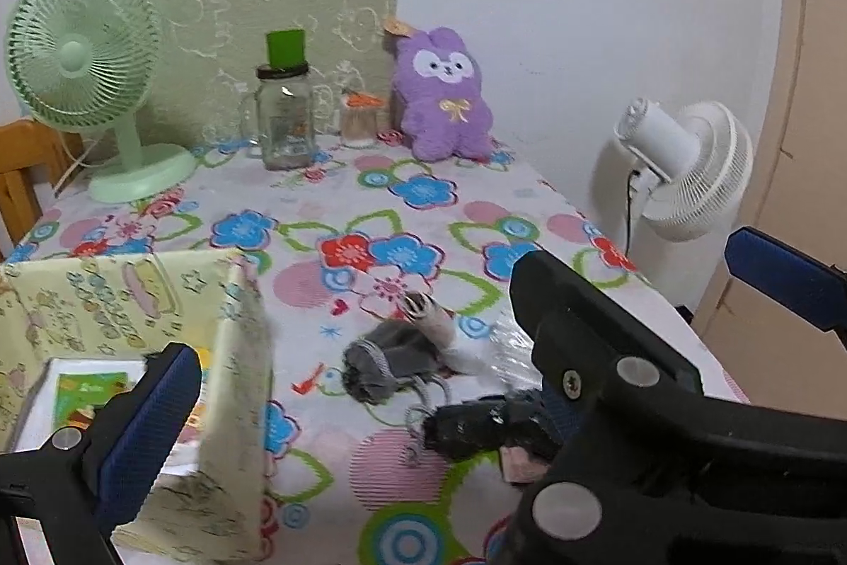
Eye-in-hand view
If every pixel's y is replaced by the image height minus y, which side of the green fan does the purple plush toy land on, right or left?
right

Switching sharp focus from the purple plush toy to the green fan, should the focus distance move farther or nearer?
nearer

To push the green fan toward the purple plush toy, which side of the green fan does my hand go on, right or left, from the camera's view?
left

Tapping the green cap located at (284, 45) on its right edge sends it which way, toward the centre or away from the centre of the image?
away from the centre

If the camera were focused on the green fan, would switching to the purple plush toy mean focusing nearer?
no

